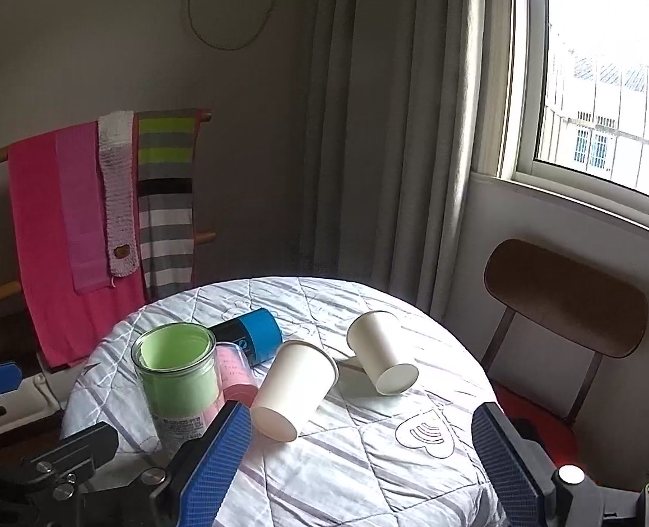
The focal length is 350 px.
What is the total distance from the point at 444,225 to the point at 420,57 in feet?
1.70

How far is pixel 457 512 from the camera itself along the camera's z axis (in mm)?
231

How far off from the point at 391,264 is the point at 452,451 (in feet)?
2.90

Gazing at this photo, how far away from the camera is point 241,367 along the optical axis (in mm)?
347

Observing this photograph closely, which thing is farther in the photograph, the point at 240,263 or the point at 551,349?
the point at 240,263

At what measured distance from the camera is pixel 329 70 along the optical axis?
1.19 meters

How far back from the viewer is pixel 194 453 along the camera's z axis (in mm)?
82

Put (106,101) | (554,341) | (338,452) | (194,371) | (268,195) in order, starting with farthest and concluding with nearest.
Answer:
1. (268,195)
2. (106,101)
3. (554,341)
4. (338,452)
5. (194,371)

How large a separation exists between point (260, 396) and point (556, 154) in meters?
1.07

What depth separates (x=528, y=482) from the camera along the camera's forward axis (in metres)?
0.06

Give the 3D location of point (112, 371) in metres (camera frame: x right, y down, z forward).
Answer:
(-0.291, 0.132, 0.388)

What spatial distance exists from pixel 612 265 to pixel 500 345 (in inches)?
15.78

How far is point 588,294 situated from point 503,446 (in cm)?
77.5

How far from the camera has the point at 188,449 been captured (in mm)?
84

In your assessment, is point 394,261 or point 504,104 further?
point 394,261

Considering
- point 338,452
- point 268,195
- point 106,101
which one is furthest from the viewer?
point 268,195

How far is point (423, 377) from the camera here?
40.6 cm

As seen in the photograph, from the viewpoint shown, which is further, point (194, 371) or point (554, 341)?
point (554, 341)

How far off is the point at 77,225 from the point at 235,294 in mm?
778

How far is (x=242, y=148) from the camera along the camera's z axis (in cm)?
151.3

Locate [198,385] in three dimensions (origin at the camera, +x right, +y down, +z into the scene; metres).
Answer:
(-0.092, 0.083, 0.225)

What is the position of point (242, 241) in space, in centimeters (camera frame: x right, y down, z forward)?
(-39.2, -11.0, 162.5)

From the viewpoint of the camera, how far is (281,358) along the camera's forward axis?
1.126 ft
